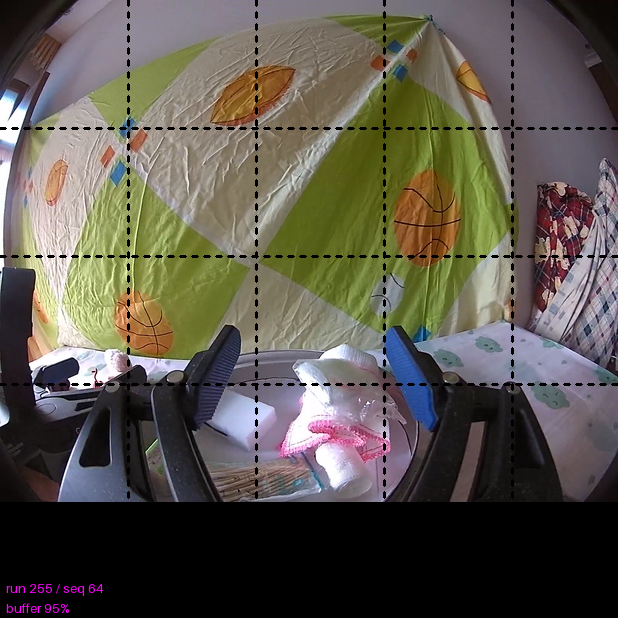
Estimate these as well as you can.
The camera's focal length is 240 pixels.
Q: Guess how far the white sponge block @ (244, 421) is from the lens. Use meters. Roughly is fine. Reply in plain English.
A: Roughly 0.20 meters from the viewpoint.
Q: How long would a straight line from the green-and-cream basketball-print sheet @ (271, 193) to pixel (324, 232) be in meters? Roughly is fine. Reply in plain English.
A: About 0.10 meters apart.
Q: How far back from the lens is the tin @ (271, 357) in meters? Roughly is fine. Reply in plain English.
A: The tin @ (271, 357) sits about 0.30 meters away.
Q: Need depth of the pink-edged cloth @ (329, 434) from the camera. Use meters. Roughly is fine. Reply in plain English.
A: About 0.16 meters from the camera.
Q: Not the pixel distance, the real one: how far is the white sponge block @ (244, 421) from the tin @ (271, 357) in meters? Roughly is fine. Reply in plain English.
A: Approximately 0.11 meters.
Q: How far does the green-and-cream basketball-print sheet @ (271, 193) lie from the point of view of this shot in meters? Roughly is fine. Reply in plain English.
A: 0.34 meters or so.
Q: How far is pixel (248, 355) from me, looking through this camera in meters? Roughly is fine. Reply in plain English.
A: About 0.29 meters from the camera.
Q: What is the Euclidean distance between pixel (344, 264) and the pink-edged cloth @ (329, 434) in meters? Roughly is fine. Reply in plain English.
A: Approximately 0.27 meters.
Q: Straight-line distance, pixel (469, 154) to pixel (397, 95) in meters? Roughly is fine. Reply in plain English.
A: My estimate is 0.17 meters.
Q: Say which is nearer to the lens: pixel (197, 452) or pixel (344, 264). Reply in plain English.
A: Pretty sure it's pixel (197, 452).
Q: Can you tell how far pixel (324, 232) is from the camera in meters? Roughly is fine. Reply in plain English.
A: I'd say 0.37 meters.
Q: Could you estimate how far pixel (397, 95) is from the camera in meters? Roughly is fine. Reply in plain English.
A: I'd estimate 0.33 meters.
